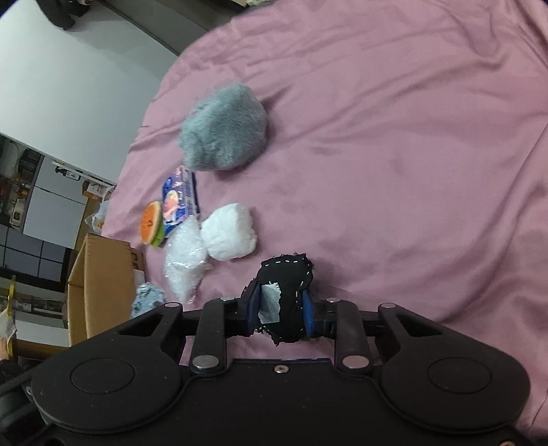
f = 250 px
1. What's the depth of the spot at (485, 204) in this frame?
4.8in
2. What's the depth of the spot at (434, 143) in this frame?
5.9in
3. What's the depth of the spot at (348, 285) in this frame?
6.2in
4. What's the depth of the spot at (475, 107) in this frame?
5.4in
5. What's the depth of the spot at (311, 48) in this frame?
9.7in
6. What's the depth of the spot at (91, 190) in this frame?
58.5in
